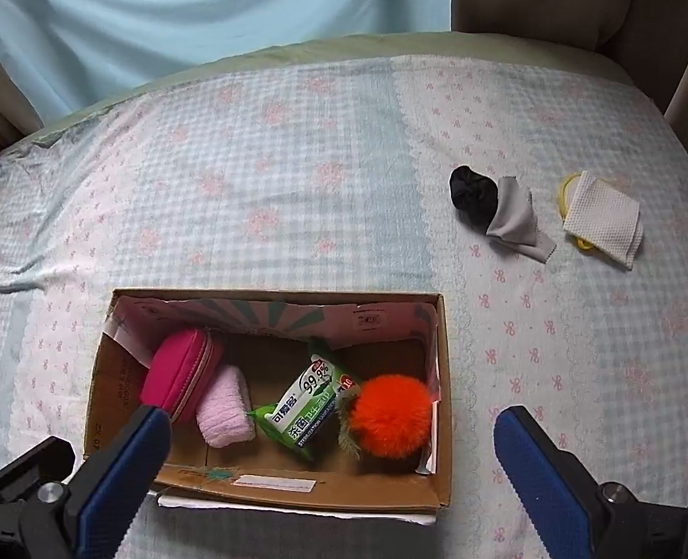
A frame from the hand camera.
When you look at this picture and think about how far things are from the camera, which would you say is nearer, the open cardboard box at <445, 462> or the pink rolled cloth at <224, 415>?
open cardboard box
Of the grey cloth at <517, 221> and the magenta zip pouch at <179, 374>, which has the smaller depth?
magenta zip pouch
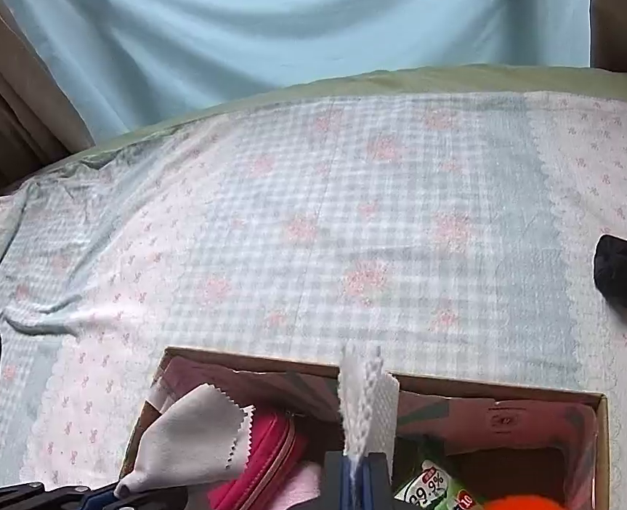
When you look at this picture and think about how far things are from the camera, which would you say is nearer, the folded white paper towel at <369, 403> or the black scrunchie at <625, 280>?
folded white paper towel
Of the checked bedsheet at <351, 221> and the box at <599, 439>, which has the smaller depth?
box
